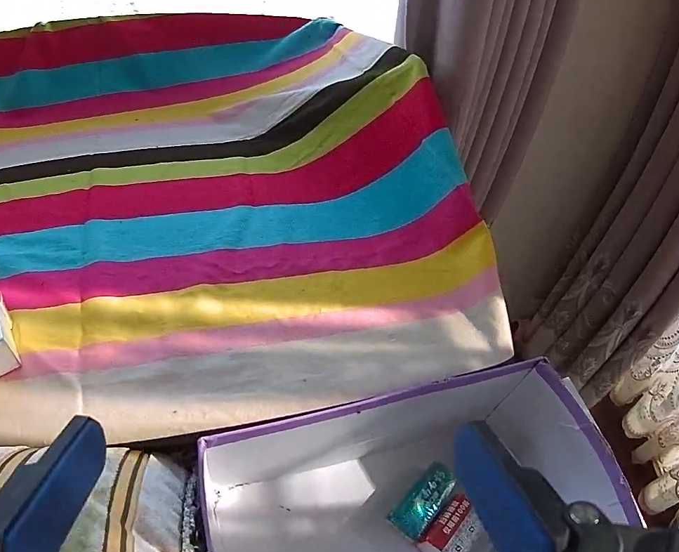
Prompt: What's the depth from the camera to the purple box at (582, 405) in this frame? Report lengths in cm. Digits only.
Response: 31.8

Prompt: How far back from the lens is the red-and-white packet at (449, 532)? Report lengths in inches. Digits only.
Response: 11.9

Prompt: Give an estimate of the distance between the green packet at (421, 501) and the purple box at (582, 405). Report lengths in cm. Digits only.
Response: 16.0

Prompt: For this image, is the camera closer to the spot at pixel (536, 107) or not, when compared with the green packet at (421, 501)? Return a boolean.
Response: False

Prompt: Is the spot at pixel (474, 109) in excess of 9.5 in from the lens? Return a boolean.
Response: True

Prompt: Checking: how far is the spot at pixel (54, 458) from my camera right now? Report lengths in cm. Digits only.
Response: 7.6

